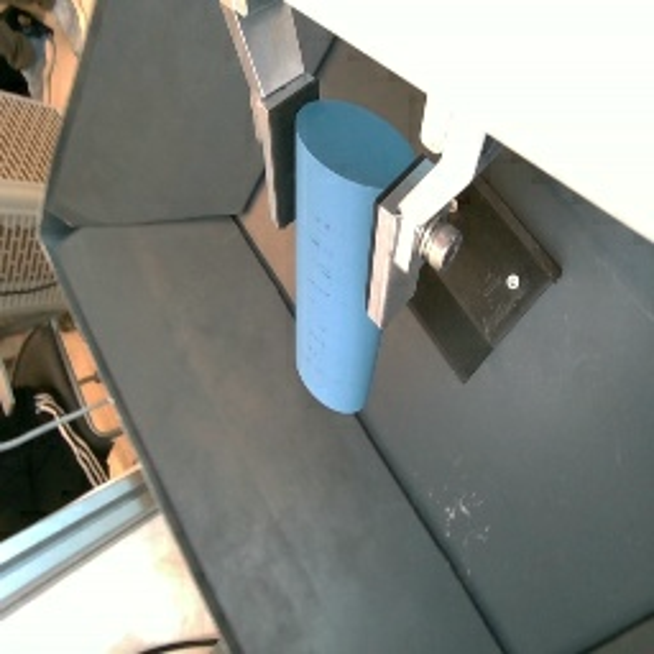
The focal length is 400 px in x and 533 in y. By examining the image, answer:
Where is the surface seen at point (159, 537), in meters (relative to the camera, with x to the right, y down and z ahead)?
(-0.194, 0.192, 0.479)

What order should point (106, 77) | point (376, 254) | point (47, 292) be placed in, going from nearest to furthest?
point (376, 254), point (106, 77), point (47, 292)

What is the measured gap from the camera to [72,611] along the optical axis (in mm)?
395

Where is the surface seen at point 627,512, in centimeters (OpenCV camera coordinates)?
(26.0, 11.8, 33.4)

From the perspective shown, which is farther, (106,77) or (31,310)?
(31,310)

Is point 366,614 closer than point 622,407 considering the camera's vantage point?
No

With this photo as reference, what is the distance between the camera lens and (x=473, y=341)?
1.217 ft

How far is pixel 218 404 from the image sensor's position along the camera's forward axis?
446mm

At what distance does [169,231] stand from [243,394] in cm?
19.1

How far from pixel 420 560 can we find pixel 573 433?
0.571 feet

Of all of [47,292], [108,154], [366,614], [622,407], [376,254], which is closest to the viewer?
[376,254]

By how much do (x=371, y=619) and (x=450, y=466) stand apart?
0.14m

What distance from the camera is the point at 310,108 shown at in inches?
5.26

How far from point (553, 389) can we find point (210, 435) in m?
0.34

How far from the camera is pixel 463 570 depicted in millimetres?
412

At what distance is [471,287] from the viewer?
37.5cm

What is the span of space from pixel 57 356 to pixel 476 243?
1346 millimetres

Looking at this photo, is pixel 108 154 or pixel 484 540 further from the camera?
pixel 108 154

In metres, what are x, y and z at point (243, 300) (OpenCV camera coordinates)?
(-0.092, -0.024, 0.484)

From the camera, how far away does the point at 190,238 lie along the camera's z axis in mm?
506

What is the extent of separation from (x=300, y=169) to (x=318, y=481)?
0.34m

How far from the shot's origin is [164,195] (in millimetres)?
494

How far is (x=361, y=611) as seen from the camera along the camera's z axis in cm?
39.3
